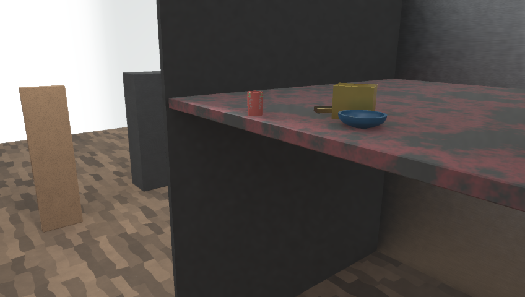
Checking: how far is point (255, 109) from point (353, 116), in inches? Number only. 8
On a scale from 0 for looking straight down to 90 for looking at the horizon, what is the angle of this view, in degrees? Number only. 75
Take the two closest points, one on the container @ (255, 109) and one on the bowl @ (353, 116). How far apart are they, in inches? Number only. 7
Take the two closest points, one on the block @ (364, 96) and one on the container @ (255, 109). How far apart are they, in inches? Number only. 6
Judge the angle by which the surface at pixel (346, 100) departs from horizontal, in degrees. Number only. 90
